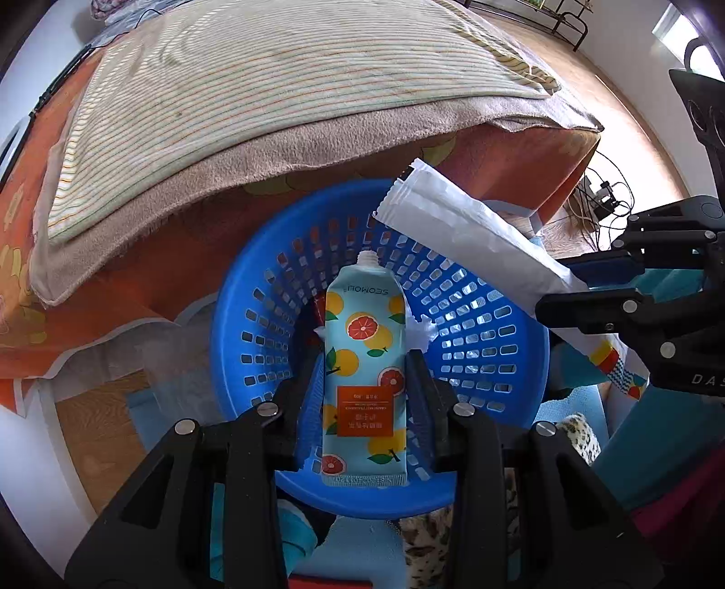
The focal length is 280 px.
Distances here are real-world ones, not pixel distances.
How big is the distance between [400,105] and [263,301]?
18.7 centimetres

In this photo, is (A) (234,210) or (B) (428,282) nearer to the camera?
(A) (234,210)

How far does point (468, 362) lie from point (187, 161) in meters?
0.313

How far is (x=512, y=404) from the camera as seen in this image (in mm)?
188

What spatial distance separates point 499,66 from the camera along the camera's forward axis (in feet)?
0.691

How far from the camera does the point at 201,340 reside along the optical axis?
0.372 m

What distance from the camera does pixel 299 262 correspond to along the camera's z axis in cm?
25.3

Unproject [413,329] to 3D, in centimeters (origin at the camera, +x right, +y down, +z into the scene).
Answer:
(6.3, 5.6, 35.2)

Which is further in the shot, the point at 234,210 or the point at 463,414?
the point at 234,210

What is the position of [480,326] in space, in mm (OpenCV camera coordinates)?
(120, 42, 268)

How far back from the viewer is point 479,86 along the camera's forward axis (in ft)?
0.584

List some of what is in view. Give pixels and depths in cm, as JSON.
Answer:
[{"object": "striped pillow", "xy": [254, 91], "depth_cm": 15.0}, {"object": "blue basket", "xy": [480, 326], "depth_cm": 26.7}, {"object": "orange cover", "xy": [512, 154], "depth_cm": 24.8}, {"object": "pale blue tube", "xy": [365, 372], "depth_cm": 10.8}]

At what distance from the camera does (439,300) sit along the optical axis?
330mm

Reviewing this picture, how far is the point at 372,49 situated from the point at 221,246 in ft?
0.708

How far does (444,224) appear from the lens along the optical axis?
11.0 centimetres

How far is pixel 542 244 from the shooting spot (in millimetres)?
500

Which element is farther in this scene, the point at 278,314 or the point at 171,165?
the point at 278,314

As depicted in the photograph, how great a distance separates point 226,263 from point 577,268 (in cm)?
26.2
